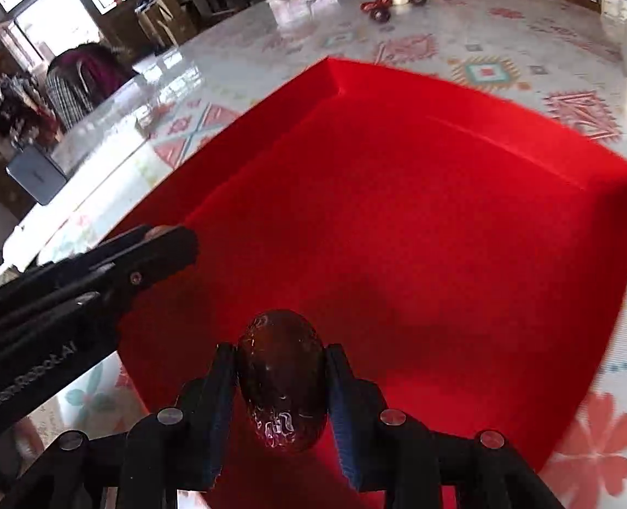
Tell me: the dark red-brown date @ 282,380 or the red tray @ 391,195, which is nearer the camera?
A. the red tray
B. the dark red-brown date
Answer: B
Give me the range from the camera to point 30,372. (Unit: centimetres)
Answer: 6 centimetres
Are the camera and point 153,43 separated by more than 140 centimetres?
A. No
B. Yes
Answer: B
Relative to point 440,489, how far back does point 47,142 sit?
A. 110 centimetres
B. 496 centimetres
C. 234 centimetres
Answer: C
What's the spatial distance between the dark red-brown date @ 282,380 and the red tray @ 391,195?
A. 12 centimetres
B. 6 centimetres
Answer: A
